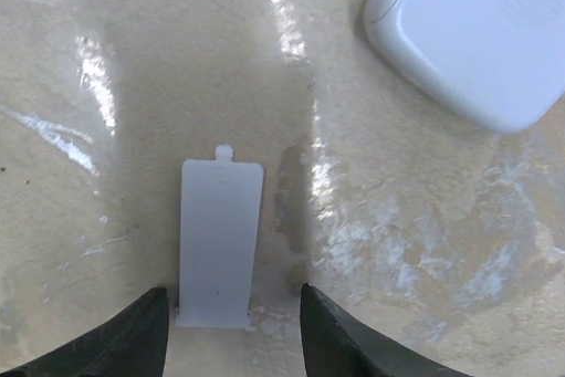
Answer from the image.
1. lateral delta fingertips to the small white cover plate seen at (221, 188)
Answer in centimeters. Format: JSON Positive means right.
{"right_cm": -0.3}
